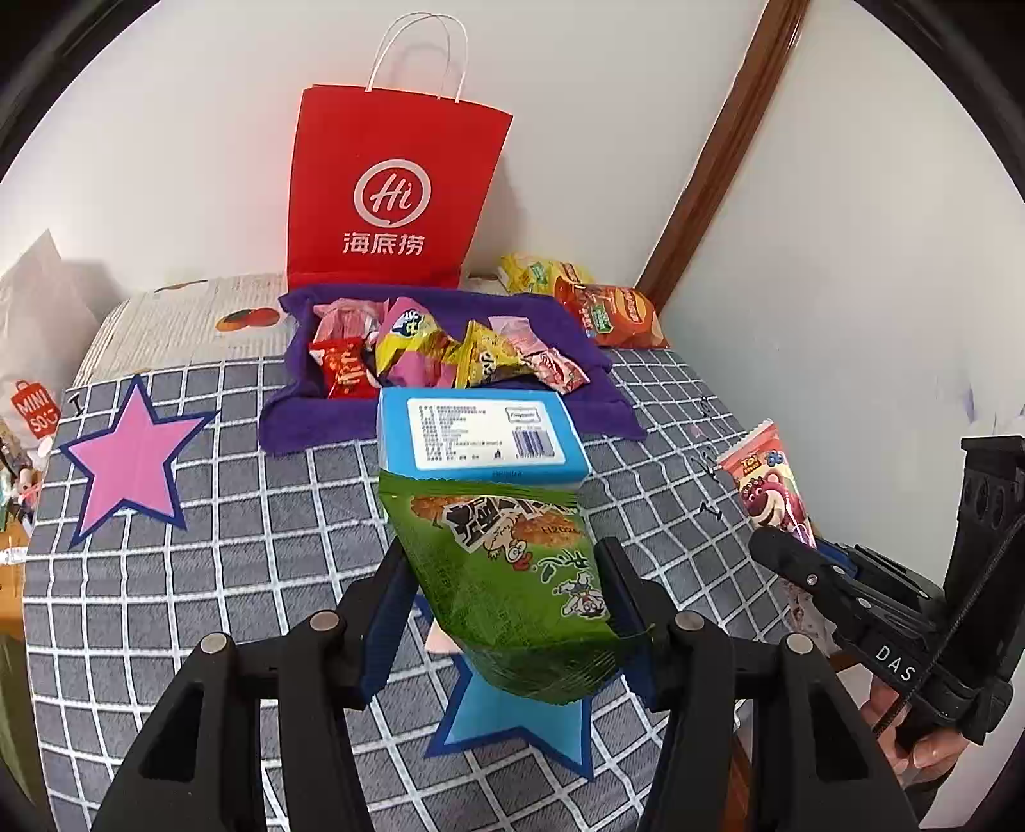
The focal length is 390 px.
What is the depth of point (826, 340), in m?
0.488
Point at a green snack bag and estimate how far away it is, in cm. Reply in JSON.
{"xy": [512, 575], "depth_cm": 8.9}
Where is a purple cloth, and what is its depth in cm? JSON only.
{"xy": [594, 402], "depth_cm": 39.9}
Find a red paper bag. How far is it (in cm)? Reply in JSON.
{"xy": [390, 192], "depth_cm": 35.3}
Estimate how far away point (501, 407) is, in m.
0.316
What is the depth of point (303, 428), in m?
0.293
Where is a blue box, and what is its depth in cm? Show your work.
Location: (480, 441)
Edges: (377, 434), (580, 438)
Apparent span = √((580 − 377)² + (438 − 434)²) = 203 px
Actual span ≈ 16.1 cm
Distance from the camera = focal length × actual span / apparent span = 390 × 16.1 / 203 = 30.9 cm
